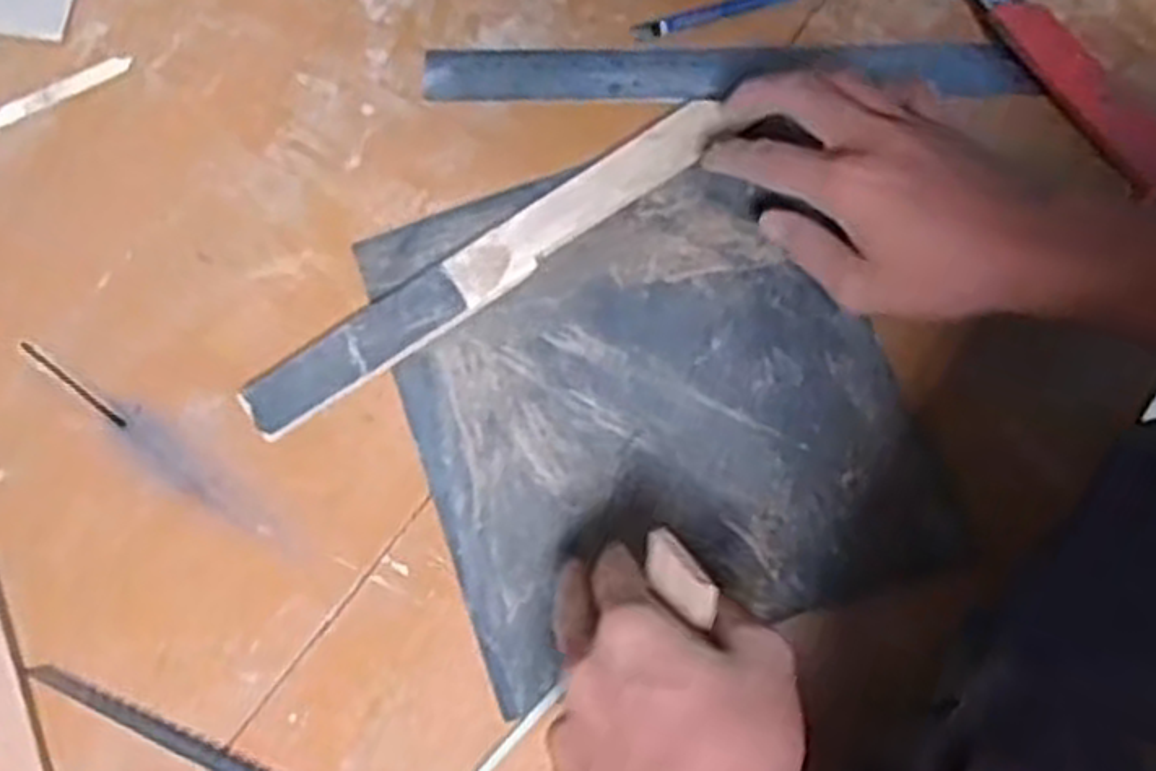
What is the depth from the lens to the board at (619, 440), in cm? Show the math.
Edges: (367, 241), (524, 717)
Real span across the line of sight: about 24.1 cm
Span in the image = sqrt((524 - 367)^2 + (717 - 241)^2) = 501 px
Focal length: about 1190 px
Depth = focal length * real span / span in the image = 1190 * 24.1 / 501 = 57.2 cm
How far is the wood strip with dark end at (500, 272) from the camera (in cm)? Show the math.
Edges: (250, 417), (726, 118)
Real span across the line of sight: about 27.5 cm
Span in the image = sqrt((726 - 250)^2 + (417 - 118)^2) = 562 px
Depth = focal length * real span / span in the image = 1190 * 27.5 / 562 = 58.2 cm
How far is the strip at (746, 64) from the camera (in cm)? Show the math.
Edges: (421, 75), (1023, 67)
Real span across the line of sight: about 31.0 cm
Span in the image = sqrt((1023 - 421)^2 + (75 - 67)^2) = 602 px
Depth = focal length * real span / span in the image = 1190 * 31.0 / 602 = 61.3 cm
